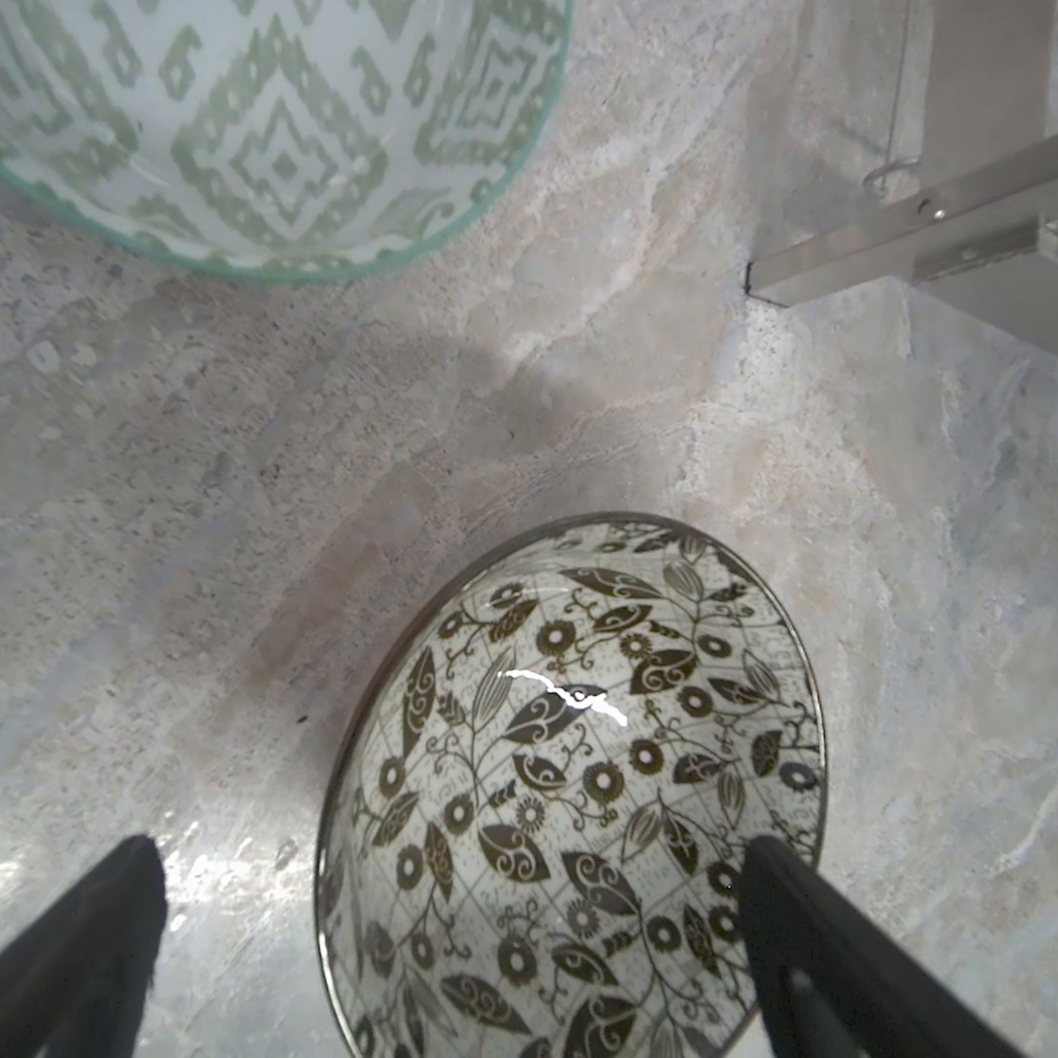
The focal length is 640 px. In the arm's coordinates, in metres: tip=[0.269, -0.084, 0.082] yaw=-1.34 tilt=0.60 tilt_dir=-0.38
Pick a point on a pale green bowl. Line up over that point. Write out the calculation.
Pale green bowl: at (267, 96)
Spot straight below the gripper: (363, 746)
Offset right in the picture ≈ -0.021 m
Offset up in the picture ≈ 0.137 m
Picture right, in the arm's axes = (cos(yaw), sin(yaw)) = (cos(-1.34), sin(-1.34)) = (0.229, -0.973)
Picture up, in the arm's axes = (-sin(yaw), cos(yaw)) = (0.973, 0.229)
Move = offset right × picture right + offset up × picture up = -0.021 × (0.229, -0.973) + 0.137 × (0.973, 0.229) = (0.128, 0.052) m
New position = tip + move = (0.269, -0.084) + (0.128, 0.052) = (0.397, -0.032) m
Distance to move = √(0.128² + 0.052²) = 0.138 m
Lined up already (within 0.02 m)? 0.138 ≥ 0.02, so no
